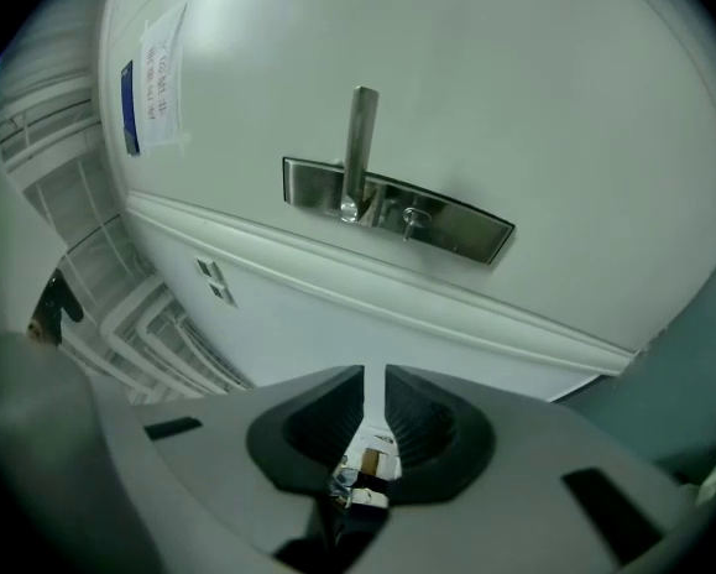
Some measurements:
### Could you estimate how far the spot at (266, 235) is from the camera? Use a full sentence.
The camera sees the spot at (266, 235) at a depth of 33.9cm.

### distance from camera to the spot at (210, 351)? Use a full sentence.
The camera's distance to the spot at (210, 351) comes out to 157.0cm.

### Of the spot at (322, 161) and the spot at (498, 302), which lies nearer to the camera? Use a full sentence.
From the camera's viewpoint, the closer of the spot at (322, 161) and the spot at (498, 302) is the spot at (322, 161).

